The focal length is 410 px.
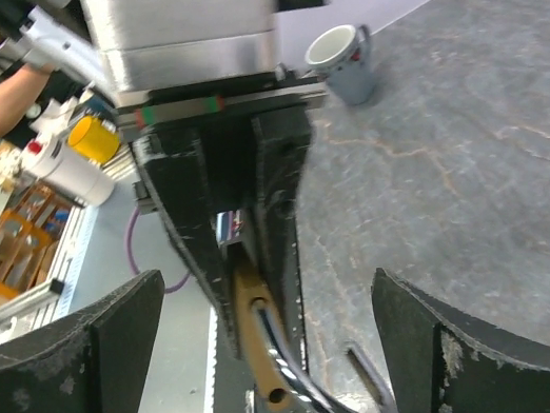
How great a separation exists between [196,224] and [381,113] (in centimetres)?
42.9

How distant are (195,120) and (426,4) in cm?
59.5

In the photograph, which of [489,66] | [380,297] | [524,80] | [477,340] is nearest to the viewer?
[477,340]

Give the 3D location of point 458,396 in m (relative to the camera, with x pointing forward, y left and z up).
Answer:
(0.082, -0.038, -0.039)

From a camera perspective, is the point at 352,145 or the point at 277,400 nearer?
the point at 277,400

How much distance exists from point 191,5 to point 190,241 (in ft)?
0.32

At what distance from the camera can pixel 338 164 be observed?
0.53m

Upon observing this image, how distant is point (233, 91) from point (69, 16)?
0.455 ft

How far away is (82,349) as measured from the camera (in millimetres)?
87

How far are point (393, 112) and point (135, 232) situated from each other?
1.568 ft

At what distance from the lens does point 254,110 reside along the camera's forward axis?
149 millimetres

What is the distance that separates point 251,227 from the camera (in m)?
0.19

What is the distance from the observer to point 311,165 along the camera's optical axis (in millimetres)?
560

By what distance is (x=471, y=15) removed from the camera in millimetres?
544

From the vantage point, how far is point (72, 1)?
8.73 inches

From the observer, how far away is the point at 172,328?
53.6cm

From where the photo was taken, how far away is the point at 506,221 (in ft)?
1.20

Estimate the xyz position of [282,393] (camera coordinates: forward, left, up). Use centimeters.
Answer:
(18.4, -0.4, -8.6)

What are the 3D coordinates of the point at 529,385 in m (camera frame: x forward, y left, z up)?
(0.060, -0.038, -0.027)

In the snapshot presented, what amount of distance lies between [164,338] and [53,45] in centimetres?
36.7

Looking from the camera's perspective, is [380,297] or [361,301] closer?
[380,297]

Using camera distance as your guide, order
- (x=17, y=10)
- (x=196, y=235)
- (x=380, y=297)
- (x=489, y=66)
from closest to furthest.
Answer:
(x=380, y=297) < (x=196, y=235) < (x=17, y=10) < (x=489, y=66)

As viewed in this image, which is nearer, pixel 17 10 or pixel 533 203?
pixel 533 203
